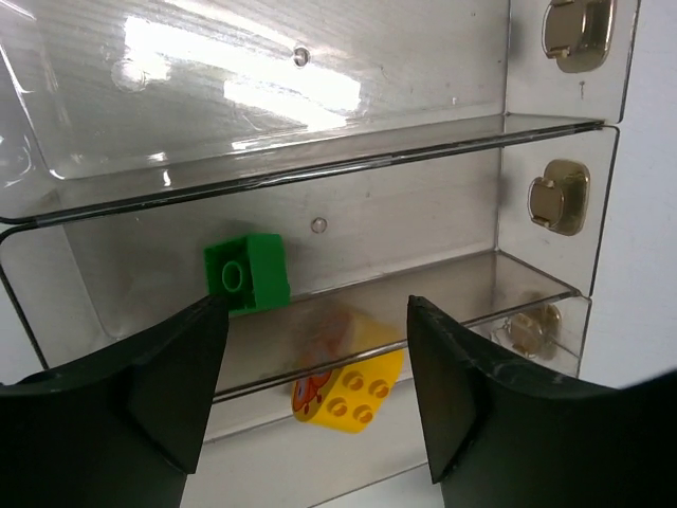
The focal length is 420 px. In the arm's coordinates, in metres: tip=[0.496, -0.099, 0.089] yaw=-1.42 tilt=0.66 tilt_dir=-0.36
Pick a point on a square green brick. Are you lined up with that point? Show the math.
Square green brick: at (245, 267)
Going straight down, the gripper lands at: (293, 275)
Offset right in the image: about -0.018 m
Offset up in the image: about 0.005 m
Image right, in the arm's axes = (cos(yaw), sin(yaw)) = (cos(-1.42), sin(-1.42)) = (0.150, -0.989)
Image up, in the arm's axes = (-sin(yaw), cos(yaw)) = (0.989, 0.150)
Move = offset right * image right + offset up * image up = -0.018 * (0.150, -0.989) + 0.005 * (0.989, 0.150) = (0.002, 0.019) m
Target = tip + move = (0.496, -0.099) + (0.002, 0.019) = (0.498, -0.080) m
Length of the move = sqrt(0.002^2 + 0.019^2) = 0.019 m
Lined up (within 0.02 m)? 0.019 < 0.02, so yes
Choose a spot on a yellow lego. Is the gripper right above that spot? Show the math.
Yellow lego: at (342, 399)
Going straight down, the gripper lands at: (293, 275)
Offset right in the image: about 0.022 m
Offset up in the image: about -0.068 m
Image right, in the arm's axes = (cos(yaw), sin(yaw)) = (cos(-1.42), sin(-1.42)) = (0.150, -0.989)
Image up, in the arm's axes = (-sin(yaw), cos(yaw)) = (0.989, 0.150)
Move = offset right * image right + offset up * image up = 0.022 * (0.150, -0.989) + (-0.068) * (0.989, 0.150) = (-0.064, -0.032) m
Target = tip + move = (0.496, -0.099) + (-0.064, -0.032) = (0.432, -0.131) m
Length of the move = sqrt((-0.064)^2 + (-0.032)^2) = 0.072 m
Lined up (within 0.02 m)? 0.072 >= 0.02, so no
